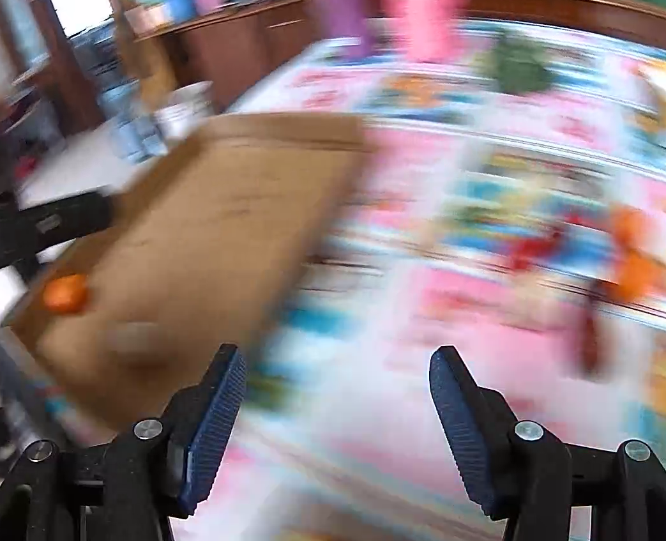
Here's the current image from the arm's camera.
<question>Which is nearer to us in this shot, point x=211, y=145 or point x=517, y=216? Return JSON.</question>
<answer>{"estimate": "point x=517, y=216"}</answer>
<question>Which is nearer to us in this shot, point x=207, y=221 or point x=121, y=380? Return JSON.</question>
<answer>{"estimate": "point x=121, y=380"}</answer>
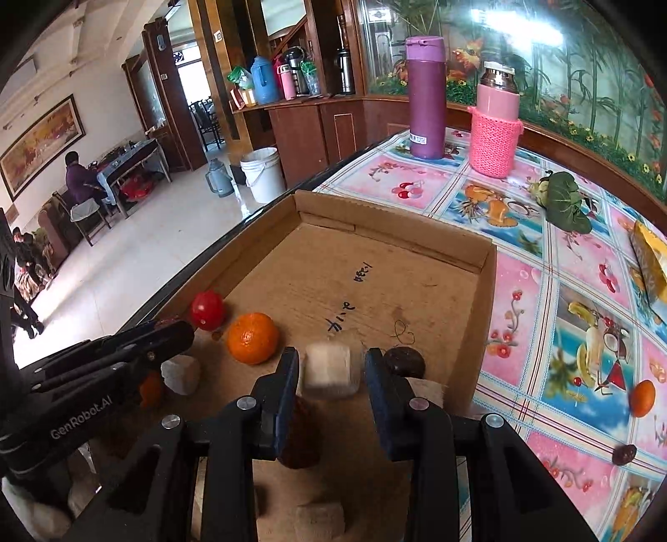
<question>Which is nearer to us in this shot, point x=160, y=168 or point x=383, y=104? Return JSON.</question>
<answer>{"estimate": "point x=383, y=104"}</answer>
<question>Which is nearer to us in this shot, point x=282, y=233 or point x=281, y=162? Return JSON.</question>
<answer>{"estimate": "point x=282, y=233"}</answer>
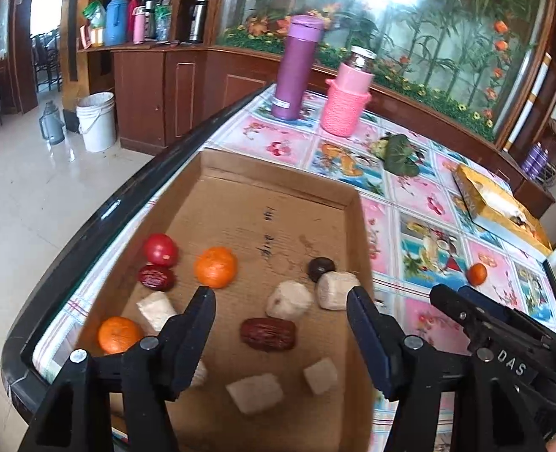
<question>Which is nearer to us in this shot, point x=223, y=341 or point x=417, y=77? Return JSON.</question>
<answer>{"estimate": "point x=223, y=341"}</answer>
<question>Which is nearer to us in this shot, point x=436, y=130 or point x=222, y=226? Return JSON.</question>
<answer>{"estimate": "point x=222, y=226"}</answer>
